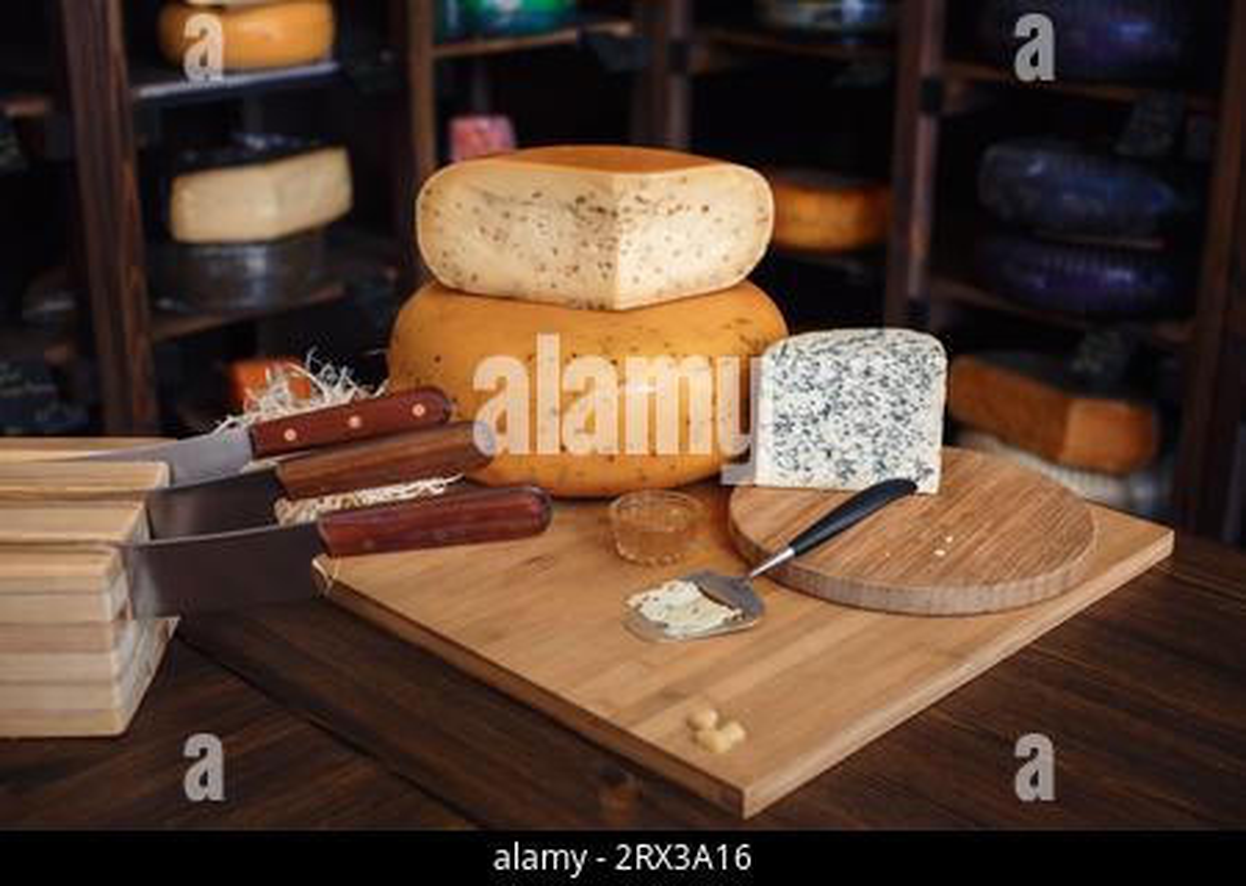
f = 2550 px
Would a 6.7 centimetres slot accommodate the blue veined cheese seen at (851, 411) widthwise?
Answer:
Nope
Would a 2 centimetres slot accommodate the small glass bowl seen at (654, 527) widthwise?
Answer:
Nope
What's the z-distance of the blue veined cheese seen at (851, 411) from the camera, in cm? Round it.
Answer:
Approximately 161 centimetres
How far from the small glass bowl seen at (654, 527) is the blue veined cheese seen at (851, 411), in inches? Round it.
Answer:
Approximately 6 inches
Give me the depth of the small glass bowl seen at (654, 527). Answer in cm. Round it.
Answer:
Approximately 157 centimetres
